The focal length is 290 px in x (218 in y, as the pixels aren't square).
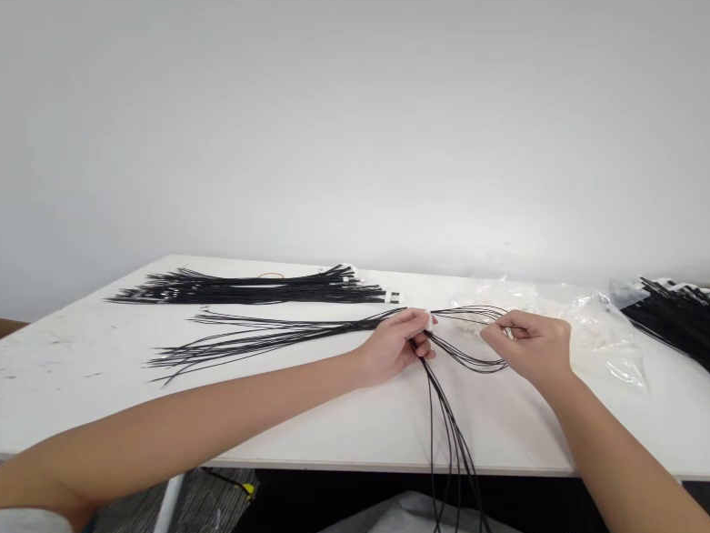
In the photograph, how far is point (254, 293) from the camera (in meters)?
0.504

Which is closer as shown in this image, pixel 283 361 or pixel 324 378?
pixel 324 378

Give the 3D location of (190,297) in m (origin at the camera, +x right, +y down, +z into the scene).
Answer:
(-0.242, 0.062, 0.492)

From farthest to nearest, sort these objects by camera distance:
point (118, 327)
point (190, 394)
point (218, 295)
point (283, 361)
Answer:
point (218, 295)
point (118, 327)
point (283, 361)
point (190, 394)

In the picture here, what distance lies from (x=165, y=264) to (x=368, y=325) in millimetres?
418

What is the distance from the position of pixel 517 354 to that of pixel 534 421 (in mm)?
113

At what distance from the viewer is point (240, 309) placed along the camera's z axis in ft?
1.531

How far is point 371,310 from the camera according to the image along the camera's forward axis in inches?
17.76

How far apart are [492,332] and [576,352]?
0.597 feet

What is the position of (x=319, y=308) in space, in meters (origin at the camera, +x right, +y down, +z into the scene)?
(-0.051, 0.086, 0.460)

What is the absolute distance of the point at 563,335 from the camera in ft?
0.782

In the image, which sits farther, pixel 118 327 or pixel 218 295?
pixel 218 295

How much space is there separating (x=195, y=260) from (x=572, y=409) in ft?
2.166

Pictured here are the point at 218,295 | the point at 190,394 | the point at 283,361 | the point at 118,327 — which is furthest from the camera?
the point at 218,295

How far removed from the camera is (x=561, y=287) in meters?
0.524

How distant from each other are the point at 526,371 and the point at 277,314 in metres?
0.345

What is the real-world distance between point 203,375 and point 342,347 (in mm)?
152

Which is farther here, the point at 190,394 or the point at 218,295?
the point at 218,295

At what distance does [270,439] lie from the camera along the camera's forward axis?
0.274 m

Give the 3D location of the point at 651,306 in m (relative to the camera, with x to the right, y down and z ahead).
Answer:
(0.526, 0.095, 0.415)

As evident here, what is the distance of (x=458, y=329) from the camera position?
41.0 centimetres

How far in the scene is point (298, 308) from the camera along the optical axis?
18.21 inches

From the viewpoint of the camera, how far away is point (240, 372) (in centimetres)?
35.5
